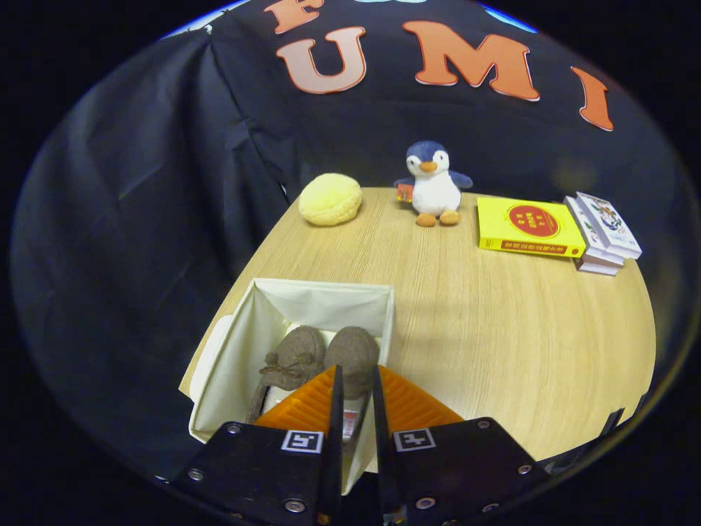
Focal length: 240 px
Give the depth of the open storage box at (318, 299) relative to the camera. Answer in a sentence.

The range from the camera to the open storage box at (318, 299) is 298 millimetres.

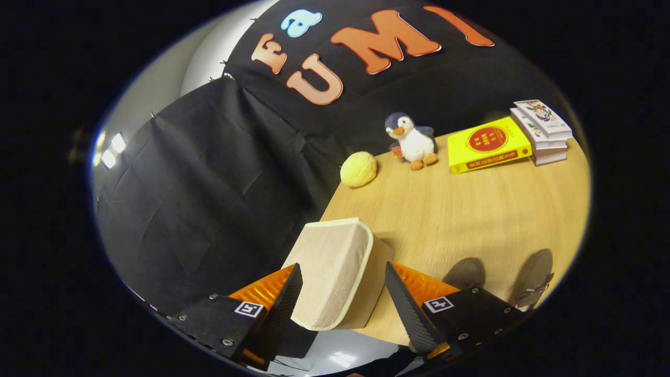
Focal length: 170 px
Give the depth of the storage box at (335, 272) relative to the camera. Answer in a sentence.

The range from the camera to the storage box at (335, 272) is 262 millimetres.

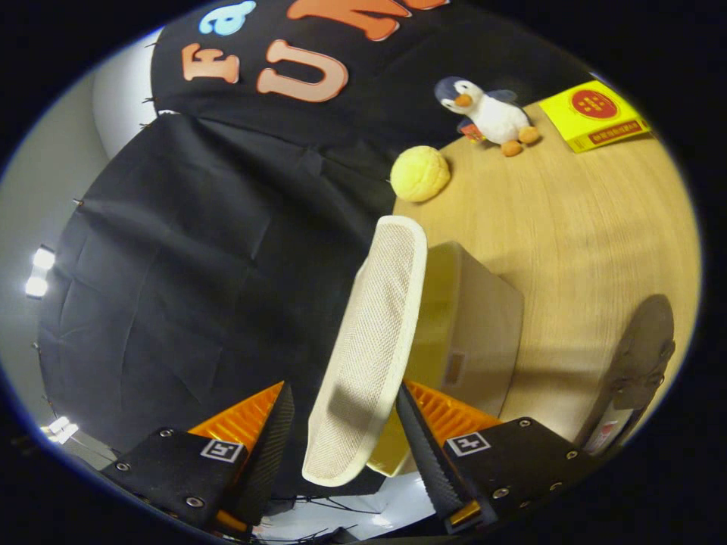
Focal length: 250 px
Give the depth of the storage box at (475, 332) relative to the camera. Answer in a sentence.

The range from the camera to the storage box at (475, 332) is 209 millimetres.

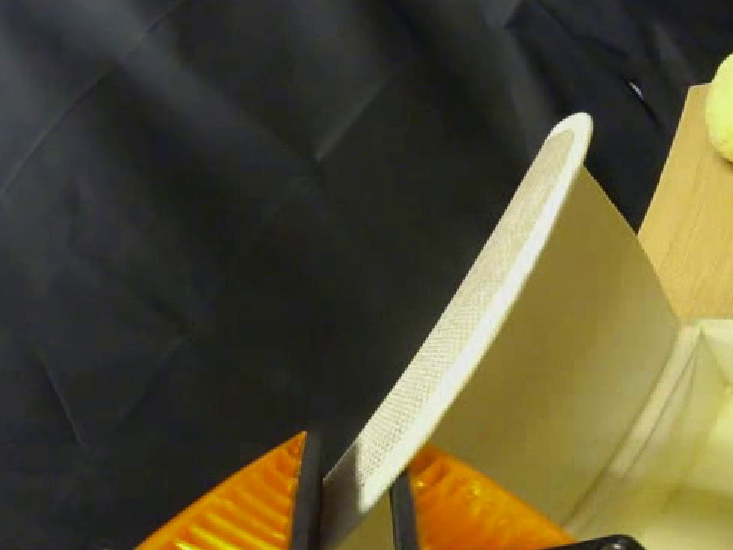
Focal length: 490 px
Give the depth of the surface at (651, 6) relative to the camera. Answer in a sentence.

The range from the camera to the surface at (651, 6) is 679 millimetres.

